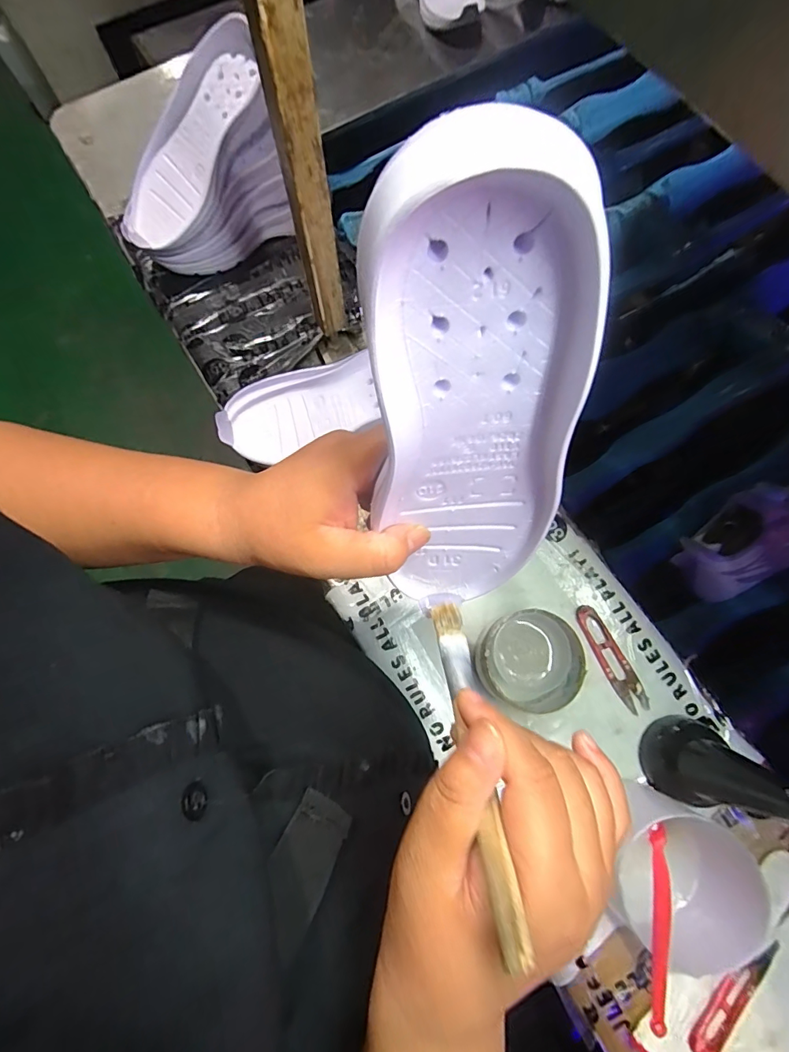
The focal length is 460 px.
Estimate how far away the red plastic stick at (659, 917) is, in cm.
31.3
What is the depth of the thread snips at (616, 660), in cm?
42.0
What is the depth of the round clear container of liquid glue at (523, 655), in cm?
39.9
